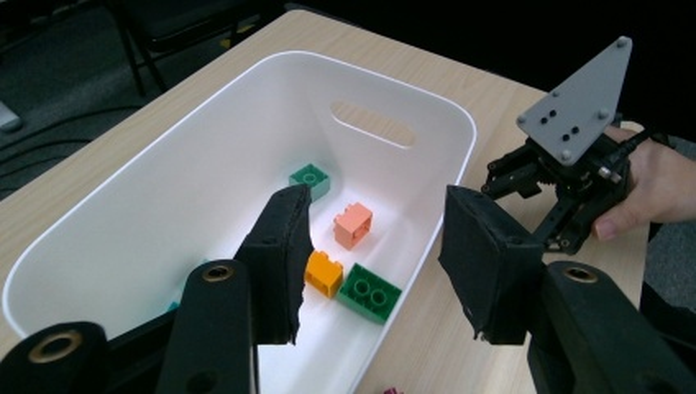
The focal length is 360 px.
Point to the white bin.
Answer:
(460, 155)

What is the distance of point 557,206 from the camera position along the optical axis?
28.0cm

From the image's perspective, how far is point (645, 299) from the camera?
1.299 ft

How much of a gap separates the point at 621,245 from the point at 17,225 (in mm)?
620

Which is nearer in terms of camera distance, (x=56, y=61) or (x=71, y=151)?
(x=71, y=151)

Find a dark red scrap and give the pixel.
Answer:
(389, 389)

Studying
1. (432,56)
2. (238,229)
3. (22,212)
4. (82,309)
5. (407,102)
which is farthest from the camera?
(432,56)

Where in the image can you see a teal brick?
(174, 304)

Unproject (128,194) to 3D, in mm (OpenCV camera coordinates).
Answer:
(-139, -2, 225)

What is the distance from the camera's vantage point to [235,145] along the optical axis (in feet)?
0.981

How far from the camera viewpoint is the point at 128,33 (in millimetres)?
1051

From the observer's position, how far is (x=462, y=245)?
0.089m

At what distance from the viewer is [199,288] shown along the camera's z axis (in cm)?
6.6

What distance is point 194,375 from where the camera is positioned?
0.048 m

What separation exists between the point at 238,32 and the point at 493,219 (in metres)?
1.792

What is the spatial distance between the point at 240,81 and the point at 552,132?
230 millimetres

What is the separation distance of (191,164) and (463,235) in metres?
0.232

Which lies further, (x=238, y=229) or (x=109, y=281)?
(x=238, y=229)

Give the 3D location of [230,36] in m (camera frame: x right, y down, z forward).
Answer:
(-0.569, -0.778, 1.720)

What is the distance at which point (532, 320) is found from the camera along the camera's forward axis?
7.4 cm
